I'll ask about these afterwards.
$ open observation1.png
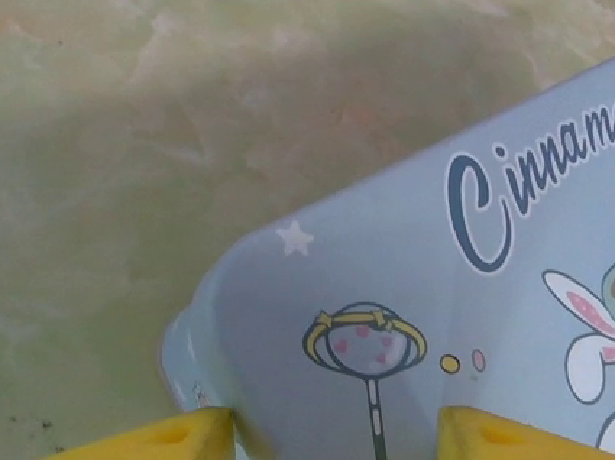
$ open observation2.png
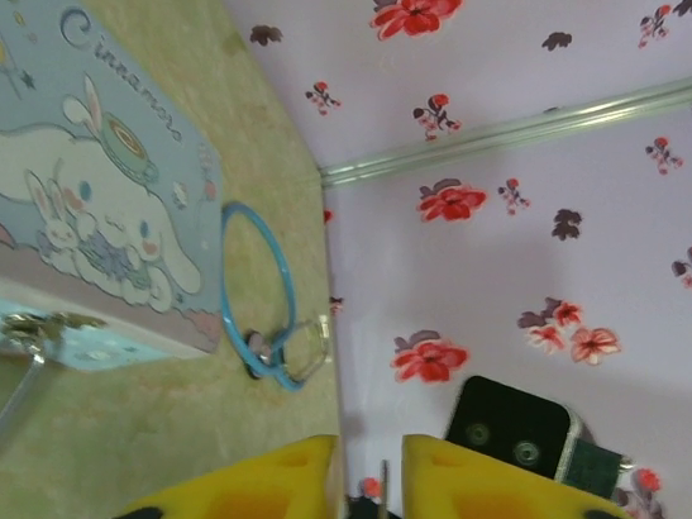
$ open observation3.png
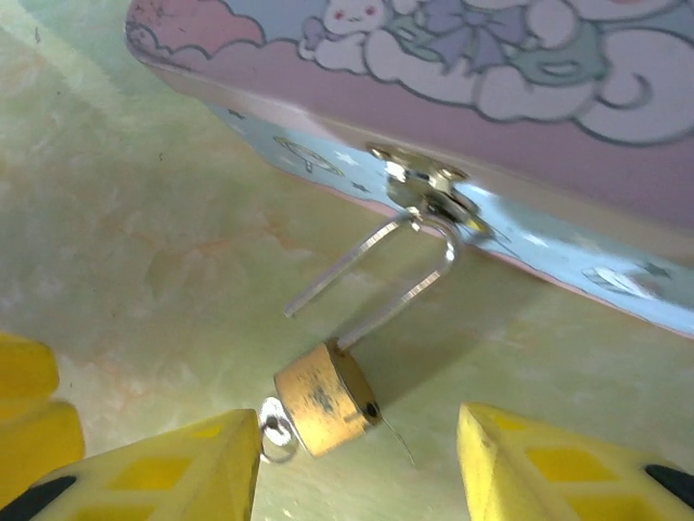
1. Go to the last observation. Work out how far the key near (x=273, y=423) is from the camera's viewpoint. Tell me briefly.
Looks like 0.149 m.
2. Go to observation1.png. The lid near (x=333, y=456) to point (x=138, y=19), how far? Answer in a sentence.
I get 0.144 m.
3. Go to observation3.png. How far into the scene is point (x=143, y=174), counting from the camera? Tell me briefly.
0.196 m, roughly.
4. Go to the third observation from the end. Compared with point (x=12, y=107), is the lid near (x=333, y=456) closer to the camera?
Yes
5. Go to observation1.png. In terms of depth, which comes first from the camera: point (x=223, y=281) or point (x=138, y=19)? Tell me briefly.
Point (x=223, y=281), by the look of it.
